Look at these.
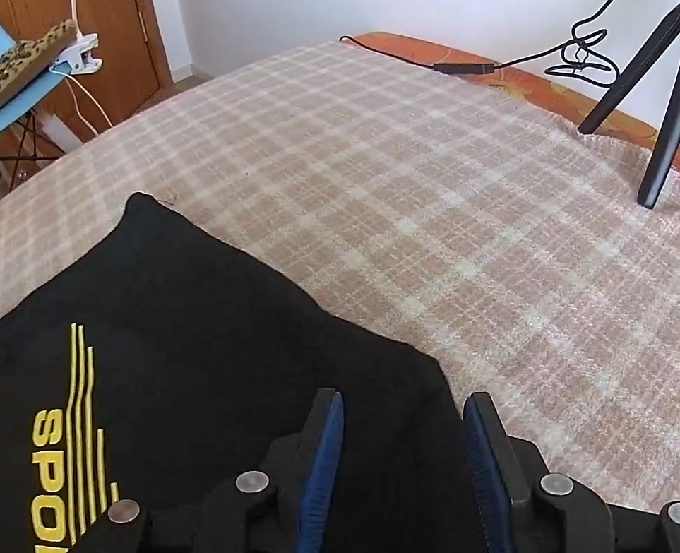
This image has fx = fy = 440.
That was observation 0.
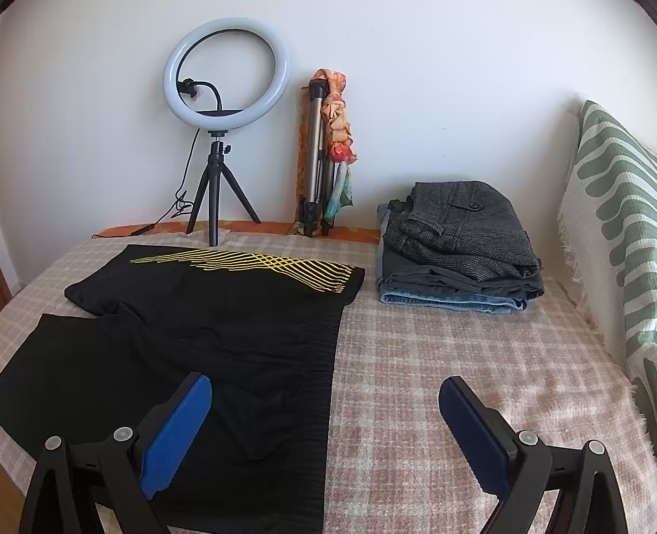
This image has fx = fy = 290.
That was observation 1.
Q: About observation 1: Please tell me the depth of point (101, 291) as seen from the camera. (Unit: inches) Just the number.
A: 14.2
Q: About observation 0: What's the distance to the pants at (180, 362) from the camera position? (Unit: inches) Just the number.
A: 7.9
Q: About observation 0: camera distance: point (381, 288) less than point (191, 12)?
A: yes
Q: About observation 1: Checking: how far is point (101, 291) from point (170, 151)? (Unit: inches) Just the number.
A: 14.8
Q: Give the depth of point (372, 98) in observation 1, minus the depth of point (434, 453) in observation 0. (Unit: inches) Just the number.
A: 12.7
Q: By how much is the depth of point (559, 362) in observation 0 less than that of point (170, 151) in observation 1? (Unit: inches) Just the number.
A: 15.1
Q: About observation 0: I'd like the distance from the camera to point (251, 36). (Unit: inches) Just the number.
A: 38.6
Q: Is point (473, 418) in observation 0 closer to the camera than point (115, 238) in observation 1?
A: yes
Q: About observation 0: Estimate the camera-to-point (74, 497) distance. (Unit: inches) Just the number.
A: 6.3
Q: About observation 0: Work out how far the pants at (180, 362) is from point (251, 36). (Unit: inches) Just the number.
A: 40.6
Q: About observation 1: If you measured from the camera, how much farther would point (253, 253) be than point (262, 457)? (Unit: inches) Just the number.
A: 10.9
